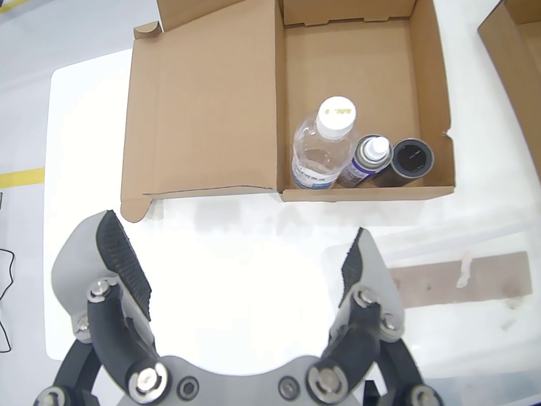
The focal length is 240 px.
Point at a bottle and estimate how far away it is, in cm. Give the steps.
Pixel: (323, 145)
Edge pixels: (293, 140), (355, 145)
Apparent size = √((355 − 293)² + (145 − 140)²) = 62 px
Real size ≈ 6.0 cm
Depth = focal length × real size / apparent size = 240 × 6.0 / 62 = 23.2 cm
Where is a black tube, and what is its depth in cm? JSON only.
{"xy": [412, 160], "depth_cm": 29.5}
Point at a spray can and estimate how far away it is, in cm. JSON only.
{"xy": [368, 160], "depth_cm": 26.3}
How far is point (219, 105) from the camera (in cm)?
35.6
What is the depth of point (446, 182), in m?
0.289
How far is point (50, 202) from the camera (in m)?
0.457
